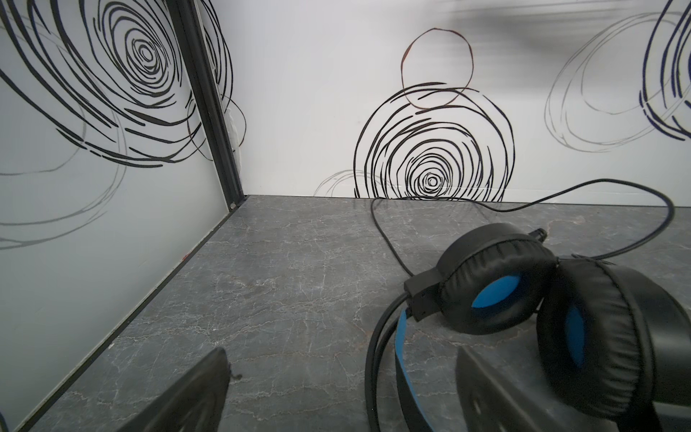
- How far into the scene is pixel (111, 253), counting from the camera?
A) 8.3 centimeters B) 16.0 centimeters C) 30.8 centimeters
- C)
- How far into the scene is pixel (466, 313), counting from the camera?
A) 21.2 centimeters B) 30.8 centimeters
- A)
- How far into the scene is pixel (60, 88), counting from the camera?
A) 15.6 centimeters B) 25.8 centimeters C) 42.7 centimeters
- B)
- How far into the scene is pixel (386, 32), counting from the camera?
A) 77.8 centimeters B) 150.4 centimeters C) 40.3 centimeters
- C)
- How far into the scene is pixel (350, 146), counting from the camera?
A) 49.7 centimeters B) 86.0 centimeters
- A)
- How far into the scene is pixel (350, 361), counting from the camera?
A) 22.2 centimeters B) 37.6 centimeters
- A)
